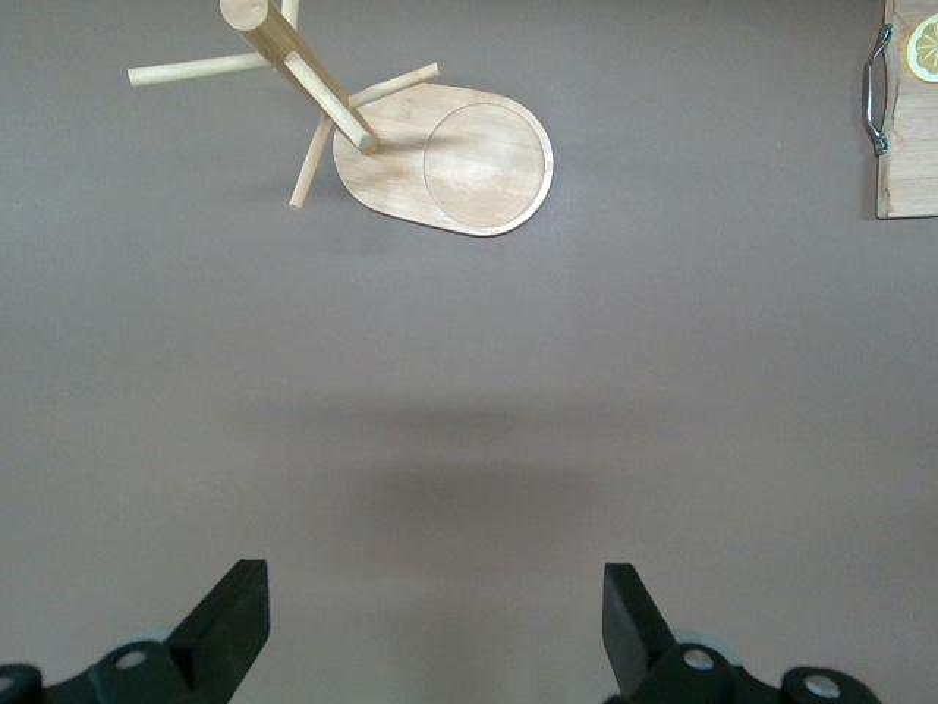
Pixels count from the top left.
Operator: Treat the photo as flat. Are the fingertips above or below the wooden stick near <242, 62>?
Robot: below
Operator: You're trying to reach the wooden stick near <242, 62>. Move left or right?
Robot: left
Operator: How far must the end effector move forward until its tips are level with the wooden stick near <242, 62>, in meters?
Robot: 0.191 m
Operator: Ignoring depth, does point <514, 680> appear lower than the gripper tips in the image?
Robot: yes
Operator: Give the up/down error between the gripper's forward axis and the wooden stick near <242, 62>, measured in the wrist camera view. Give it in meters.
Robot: up by 0.223 m
